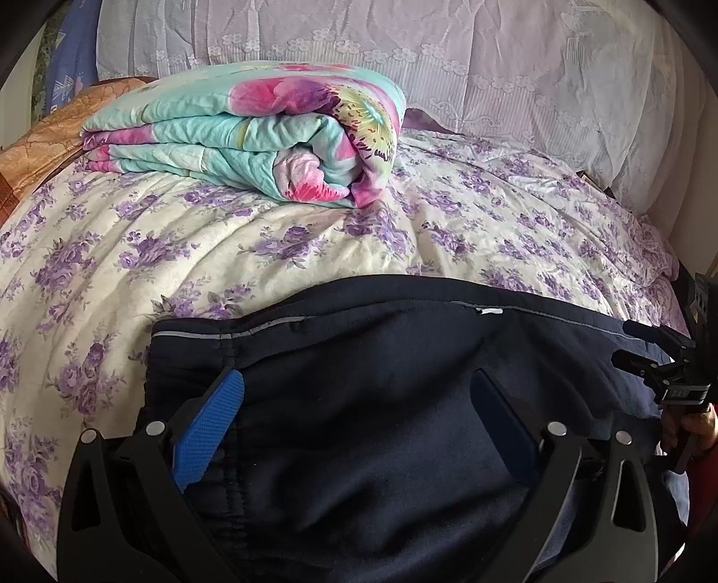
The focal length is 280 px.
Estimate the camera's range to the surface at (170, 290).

about 14.1 centimetres

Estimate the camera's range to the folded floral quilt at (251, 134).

about 20.8 centimetres

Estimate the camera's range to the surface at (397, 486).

about 9.0 centimetres

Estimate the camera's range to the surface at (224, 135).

about 20.8 centimetres

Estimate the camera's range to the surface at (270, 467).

about 8.5 centimetres

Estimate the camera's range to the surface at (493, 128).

about 48.3 centimetres

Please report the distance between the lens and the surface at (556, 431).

about 6.1 centimetres

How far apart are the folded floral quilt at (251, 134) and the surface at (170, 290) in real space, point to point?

about 15.9 centimetres

